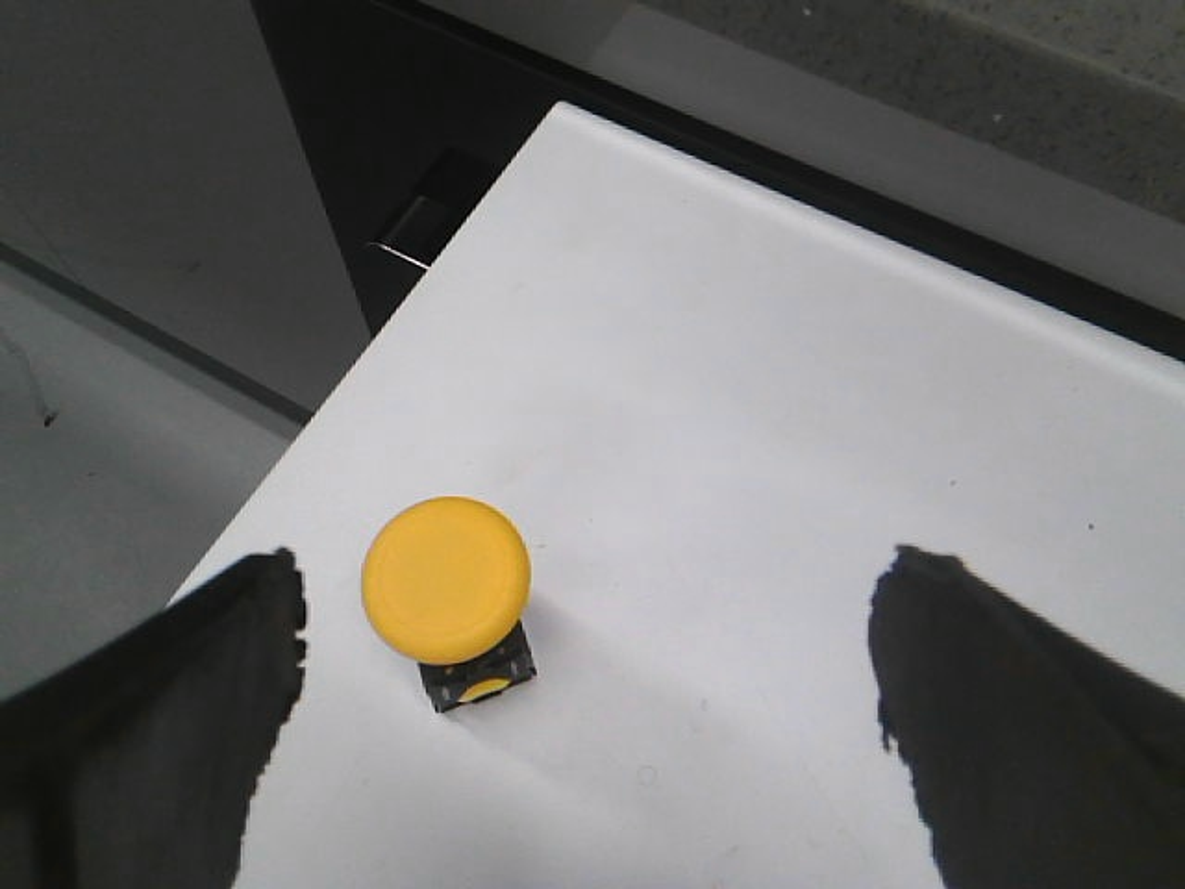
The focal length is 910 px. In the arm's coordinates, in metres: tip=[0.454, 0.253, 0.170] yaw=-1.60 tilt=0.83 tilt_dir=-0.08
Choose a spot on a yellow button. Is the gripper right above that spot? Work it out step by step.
Yellow button: at (447, 573)
Spot straight below the gripper: (538, 777)
Gap right in the image ≈ -0.025 m
Gap up in the image ≈ 0.035 m
Image right, in the arm's axes = (cos(yaw), sin(yaw)) = (cos(-1.60), sin(-1.60)) = (-0.029, -1.000)
Image up, in the arm's axes = (-sin(yaw), cos(yaw)) = (1.000, -0.029)
Move = gap right * image right + gap up * image up = -0.025 * (-0.029, -1.000) + 0.035 * (1.000, -0.029) = (0.036, 0.024) m
Target = tip + move = (0.454, 0.253) + (0.036, 0.024) = (0.490, 0.277) m
Length of the move = sqrt(0.036^2 + 0.024^2) = 0.043 m
Lined up (within 0.02 m)? 0.043 >= 0.02, so no
